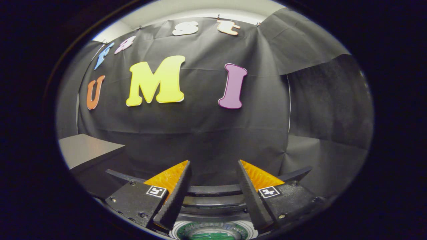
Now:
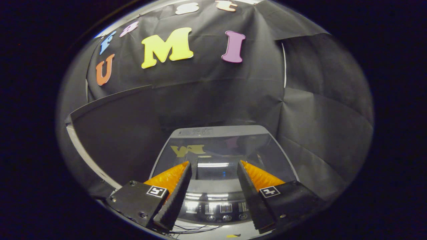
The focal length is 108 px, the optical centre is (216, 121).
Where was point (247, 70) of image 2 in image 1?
[247, 116]
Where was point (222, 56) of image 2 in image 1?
[219, 100]
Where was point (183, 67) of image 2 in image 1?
[172, 112]
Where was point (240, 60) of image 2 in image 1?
[239, 105]
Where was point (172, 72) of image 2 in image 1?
[160, 117]
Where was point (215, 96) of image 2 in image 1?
[207, 149]
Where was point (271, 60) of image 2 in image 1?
[274, 103]
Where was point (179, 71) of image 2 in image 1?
[167, 117]
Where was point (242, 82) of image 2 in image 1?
[239, 134]
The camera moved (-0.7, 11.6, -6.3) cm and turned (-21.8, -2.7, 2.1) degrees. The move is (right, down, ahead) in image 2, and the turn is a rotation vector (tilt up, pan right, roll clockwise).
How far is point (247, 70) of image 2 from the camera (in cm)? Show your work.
Same point in image 1: (247, 116)
Lens distortion: too large to triangulate
Depth by eye ≈ 49.6 cm
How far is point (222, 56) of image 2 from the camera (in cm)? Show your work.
Same point in image 1: (219, 100)
Lens distortion: too large to triangulate
Depth by eye ≈ 44.8 cm
